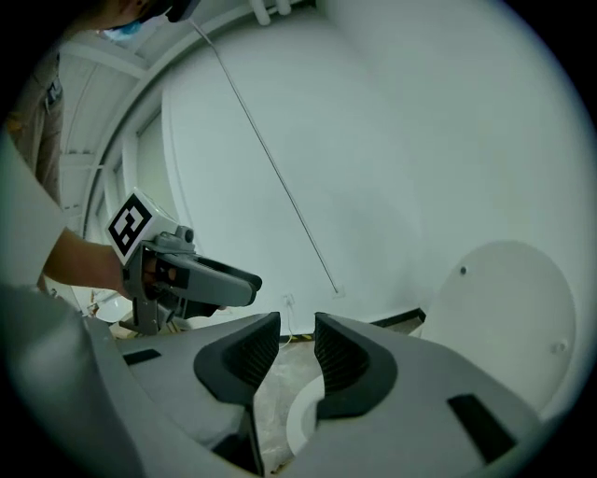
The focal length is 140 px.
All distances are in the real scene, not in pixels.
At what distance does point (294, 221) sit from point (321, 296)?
1.656 feet

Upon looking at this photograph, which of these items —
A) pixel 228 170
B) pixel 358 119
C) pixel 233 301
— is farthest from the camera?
pixel 228 170

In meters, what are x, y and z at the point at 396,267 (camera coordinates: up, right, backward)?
(-0.181, 0.611, -0.767)

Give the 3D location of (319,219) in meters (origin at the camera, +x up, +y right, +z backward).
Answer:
(0.100, 0.110, -0.749)

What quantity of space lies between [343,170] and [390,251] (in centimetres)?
53.7

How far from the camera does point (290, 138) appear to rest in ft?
2.167

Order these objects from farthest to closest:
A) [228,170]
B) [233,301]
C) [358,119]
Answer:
[228,170]
[358,119]
[233,301]

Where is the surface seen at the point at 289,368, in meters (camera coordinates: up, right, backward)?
(-0.869, -0.063, -0.744)

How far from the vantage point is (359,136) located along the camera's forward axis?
61.9 cm

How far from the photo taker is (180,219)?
2.811ft

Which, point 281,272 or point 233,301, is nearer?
point 233,301

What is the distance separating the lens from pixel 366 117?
585 mm

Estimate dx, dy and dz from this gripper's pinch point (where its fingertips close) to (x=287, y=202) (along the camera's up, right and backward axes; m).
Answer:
(0.250, -0.054, -0.638)

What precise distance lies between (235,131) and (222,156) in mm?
170

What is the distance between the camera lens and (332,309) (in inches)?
34.65

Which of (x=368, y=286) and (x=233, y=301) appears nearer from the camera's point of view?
(x=233, y=301)

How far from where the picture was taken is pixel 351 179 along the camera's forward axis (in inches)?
26.81

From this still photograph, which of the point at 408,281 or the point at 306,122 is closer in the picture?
the point at 306,122

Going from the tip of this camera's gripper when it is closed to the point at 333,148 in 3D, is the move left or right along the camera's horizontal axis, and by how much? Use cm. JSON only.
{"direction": "right", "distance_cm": 18.7}

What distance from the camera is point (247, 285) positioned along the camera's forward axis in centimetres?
13.1

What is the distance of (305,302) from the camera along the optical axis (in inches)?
34.92

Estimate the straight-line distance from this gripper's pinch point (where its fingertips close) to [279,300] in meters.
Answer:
0.888

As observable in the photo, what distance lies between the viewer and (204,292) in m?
0.115

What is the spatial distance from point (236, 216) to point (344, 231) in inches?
24.91

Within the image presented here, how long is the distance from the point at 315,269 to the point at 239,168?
741 mm

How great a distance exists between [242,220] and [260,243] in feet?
0.559

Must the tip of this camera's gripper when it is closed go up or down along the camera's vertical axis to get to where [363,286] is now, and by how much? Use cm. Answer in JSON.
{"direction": "down", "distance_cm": 24.8}
